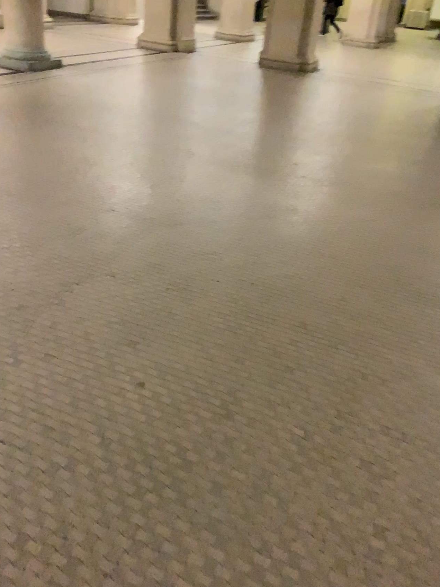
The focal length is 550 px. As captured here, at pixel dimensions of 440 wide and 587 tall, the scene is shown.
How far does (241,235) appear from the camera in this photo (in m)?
3.31

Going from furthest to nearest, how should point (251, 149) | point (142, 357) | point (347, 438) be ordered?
point (251, 149) → point (142, 357) → point (347, 438)

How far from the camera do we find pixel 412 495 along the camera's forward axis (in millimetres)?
1717

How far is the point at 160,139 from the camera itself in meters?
4.97

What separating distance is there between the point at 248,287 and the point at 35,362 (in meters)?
1.11

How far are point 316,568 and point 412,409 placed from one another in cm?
82

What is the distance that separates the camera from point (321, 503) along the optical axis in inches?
65.1

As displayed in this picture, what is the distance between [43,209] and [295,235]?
1.55m

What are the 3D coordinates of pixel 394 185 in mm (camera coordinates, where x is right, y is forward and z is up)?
(1405, 4445, 866)

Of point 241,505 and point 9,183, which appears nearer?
point 241,505

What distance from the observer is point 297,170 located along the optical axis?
4.58 metres

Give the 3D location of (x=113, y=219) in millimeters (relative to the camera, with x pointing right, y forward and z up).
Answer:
(-642, 3318, 444)

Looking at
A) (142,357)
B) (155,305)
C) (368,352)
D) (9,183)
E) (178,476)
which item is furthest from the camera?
(9,183)

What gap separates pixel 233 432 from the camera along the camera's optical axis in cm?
187

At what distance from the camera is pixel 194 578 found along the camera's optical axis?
140 centimetres

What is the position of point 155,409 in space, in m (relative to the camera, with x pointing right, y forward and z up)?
(-0.23, 1.93, -0.40)

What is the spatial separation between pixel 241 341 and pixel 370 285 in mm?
934

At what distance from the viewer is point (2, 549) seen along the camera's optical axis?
1423mm

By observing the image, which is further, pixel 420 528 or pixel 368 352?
pixel 368 352

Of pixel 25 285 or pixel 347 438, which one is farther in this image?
pixel 25 285

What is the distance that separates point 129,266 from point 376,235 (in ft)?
5.36

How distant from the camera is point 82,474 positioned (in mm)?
1655

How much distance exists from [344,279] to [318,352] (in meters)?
0.72
